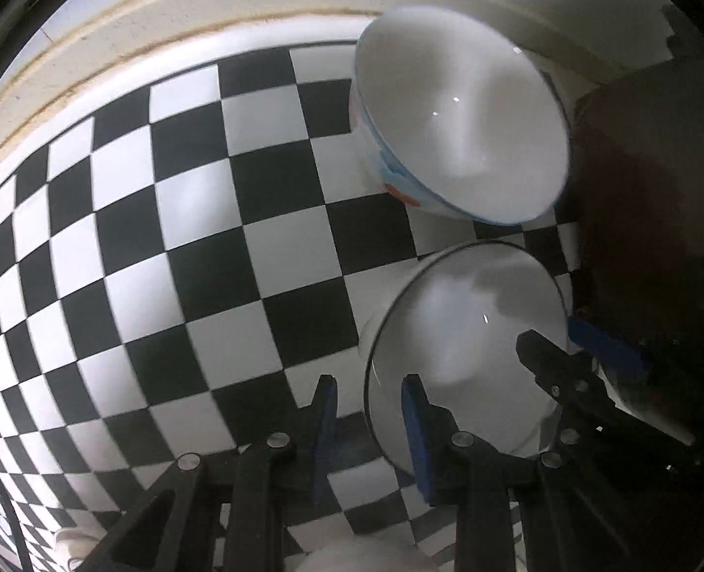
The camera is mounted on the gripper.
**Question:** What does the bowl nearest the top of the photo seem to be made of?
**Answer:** Glazed ceramic or porcelain

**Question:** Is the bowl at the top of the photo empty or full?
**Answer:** Empty

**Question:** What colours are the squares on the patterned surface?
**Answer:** The squares are black and white.

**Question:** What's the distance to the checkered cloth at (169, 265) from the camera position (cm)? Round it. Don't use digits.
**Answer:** Thirteen centimetres.

